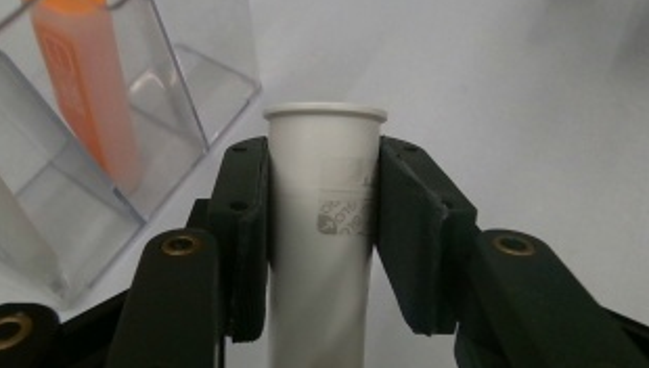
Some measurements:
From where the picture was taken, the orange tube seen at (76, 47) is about 5in away.
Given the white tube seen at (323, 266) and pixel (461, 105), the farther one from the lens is pixel (461, 105).
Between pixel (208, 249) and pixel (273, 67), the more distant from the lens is pixel (273, 67).
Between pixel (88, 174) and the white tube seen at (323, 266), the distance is 4in.
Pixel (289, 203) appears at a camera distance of 4in.
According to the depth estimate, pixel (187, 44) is 6in from the camera.
